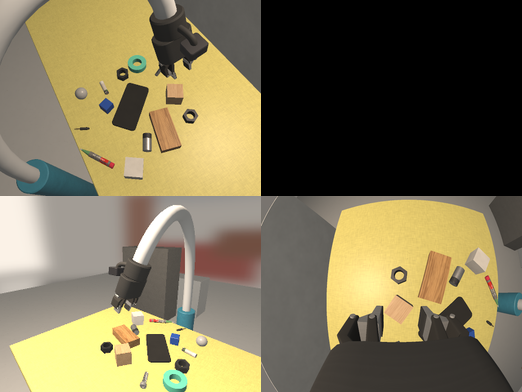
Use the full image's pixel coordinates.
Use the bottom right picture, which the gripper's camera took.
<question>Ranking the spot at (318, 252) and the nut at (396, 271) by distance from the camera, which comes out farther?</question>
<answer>The spot at (318, 252).</answer>
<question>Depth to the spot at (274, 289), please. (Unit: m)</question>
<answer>0.192 metres.</answer>
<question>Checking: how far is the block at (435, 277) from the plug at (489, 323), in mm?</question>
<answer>243 millimetres.</answer>
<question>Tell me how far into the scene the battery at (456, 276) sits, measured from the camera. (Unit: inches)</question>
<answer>9.1 inches.</answer>
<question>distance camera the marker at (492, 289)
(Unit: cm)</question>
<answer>22.0 centimetres.</answer>
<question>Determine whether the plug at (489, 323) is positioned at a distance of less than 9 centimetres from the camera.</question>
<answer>No.</answer>
